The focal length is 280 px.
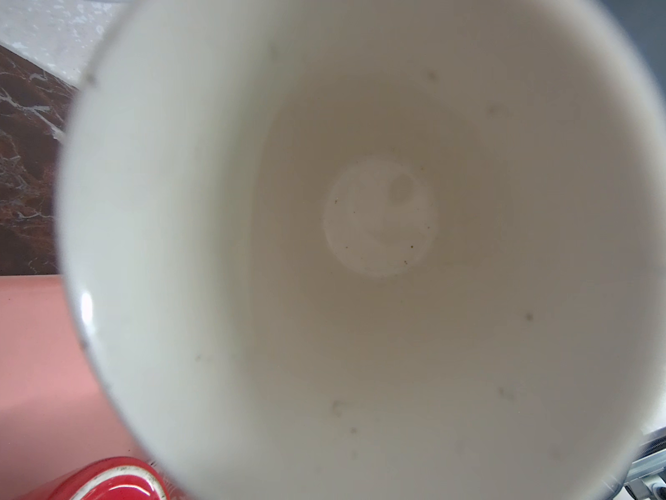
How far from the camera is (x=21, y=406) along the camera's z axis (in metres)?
0.213

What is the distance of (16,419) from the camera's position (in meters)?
0.208

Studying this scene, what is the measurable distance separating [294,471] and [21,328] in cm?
29.8

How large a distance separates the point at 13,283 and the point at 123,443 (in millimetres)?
155

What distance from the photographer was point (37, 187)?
302mm

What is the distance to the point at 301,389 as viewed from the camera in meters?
0.073

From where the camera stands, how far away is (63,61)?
0.411 meters

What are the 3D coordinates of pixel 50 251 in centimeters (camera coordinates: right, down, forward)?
(-27.2, 0.1, 28.3)

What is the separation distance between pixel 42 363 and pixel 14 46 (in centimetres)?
39.2

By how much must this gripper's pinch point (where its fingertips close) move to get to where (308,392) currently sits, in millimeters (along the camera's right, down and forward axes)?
(-10, -16, -22)

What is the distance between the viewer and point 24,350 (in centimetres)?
22.9

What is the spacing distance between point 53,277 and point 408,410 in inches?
13.04

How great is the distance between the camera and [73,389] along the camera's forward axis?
24.5 cm

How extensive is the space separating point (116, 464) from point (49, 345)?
13.8cm

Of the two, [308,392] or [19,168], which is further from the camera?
[19,168]

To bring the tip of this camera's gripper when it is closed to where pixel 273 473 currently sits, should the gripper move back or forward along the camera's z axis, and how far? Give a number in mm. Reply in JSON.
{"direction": "back", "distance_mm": 39}

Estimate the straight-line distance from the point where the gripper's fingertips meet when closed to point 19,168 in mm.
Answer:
395

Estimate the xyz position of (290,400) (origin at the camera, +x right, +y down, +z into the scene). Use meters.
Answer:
(-0.010, 0.034, 0.069)

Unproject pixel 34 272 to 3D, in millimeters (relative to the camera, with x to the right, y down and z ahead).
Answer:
(-266, 19, 263)

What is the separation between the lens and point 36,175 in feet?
1.007

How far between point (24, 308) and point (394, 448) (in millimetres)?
320

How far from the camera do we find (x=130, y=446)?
0.263 meters

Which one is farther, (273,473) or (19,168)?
(19,168)
